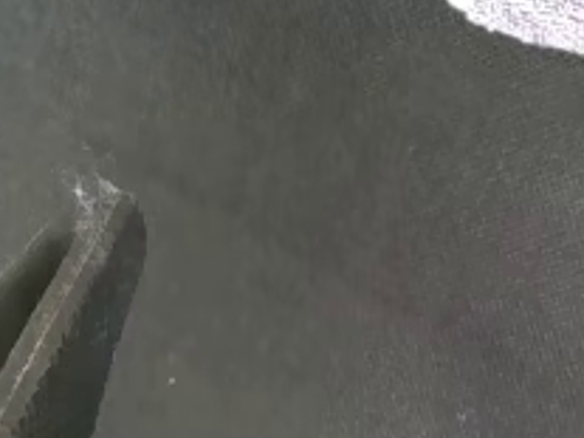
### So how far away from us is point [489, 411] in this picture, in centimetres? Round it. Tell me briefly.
The estimated depth of point [489, 411] from the camera is 25 centimetres.

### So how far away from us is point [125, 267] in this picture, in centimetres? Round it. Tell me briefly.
The estimated depth of point [125, 267] from the camera is 12 centimetres.

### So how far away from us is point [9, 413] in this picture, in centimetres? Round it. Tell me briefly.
The estimated depth of point [9, 413] from the camera is 9 centimetres.

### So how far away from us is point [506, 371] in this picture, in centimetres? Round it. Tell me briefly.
The estimated depth of point [506, 371] from the camera is 25 centimetres.

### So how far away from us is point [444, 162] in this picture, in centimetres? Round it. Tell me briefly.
The estimated depth of point [444, 162] from the camera is 24 centimetres.

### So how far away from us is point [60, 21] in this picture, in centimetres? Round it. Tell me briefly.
The estimated depth of point [60, 21] from the camera is 26 centimetres.

